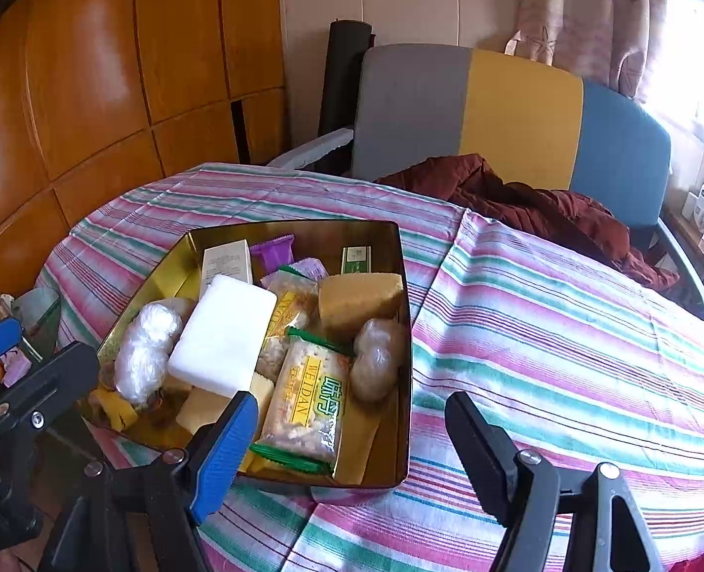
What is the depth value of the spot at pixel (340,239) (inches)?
14.2

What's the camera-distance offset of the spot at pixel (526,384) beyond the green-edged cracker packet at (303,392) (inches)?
1.4

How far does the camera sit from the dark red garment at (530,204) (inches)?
20.3

